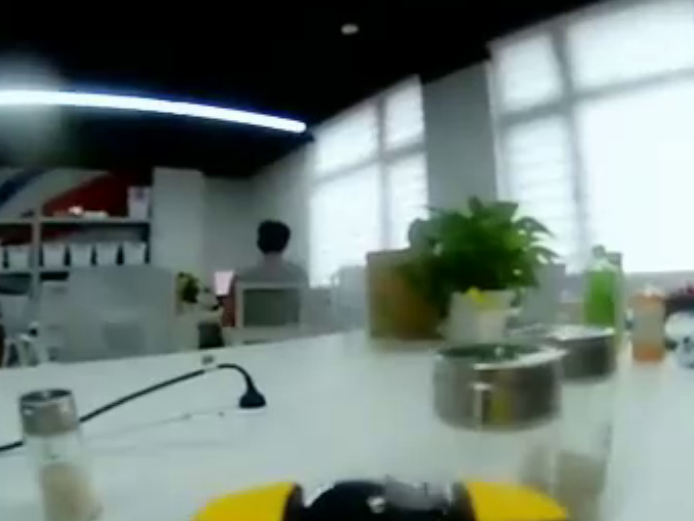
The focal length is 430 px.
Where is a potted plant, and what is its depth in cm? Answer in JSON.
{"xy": [480, 252], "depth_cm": 100.0}
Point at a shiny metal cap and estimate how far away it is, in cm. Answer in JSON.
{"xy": [488, 385], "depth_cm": 15.3}
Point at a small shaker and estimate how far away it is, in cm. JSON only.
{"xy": [50, 415], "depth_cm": 19.9}
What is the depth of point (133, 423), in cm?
42.5
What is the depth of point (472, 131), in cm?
294.2
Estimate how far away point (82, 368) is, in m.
0.75
